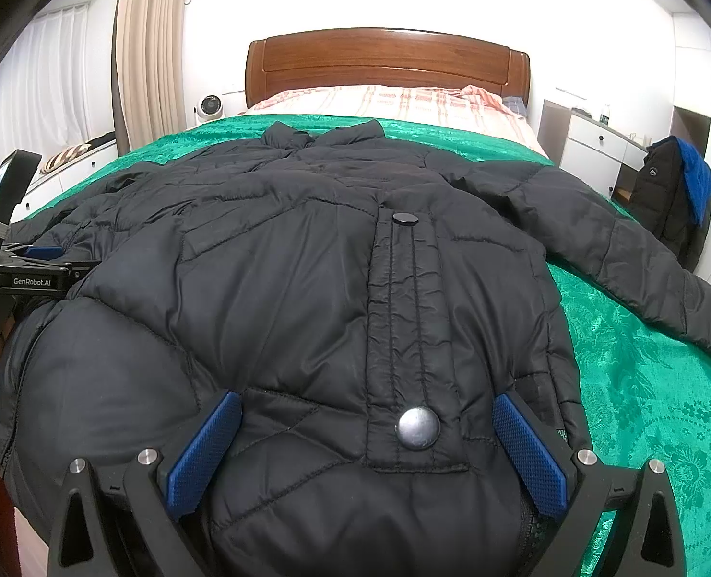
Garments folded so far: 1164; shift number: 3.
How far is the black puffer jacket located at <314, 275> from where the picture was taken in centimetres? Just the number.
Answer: 11.8
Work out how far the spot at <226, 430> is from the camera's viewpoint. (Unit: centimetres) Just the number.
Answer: 7.9
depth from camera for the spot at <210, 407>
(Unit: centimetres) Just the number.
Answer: 7.9
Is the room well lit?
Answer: Yes, the room is bright and evenly lit.
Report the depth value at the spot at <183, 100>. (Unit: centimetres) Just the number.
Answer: 165.2
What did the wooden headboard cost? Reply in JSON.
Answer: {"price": null, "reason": "can't tell from the photo"}
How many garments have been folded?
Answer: 1164 garments
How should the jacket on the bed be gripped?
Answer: Gently, pinching a fold of fabric
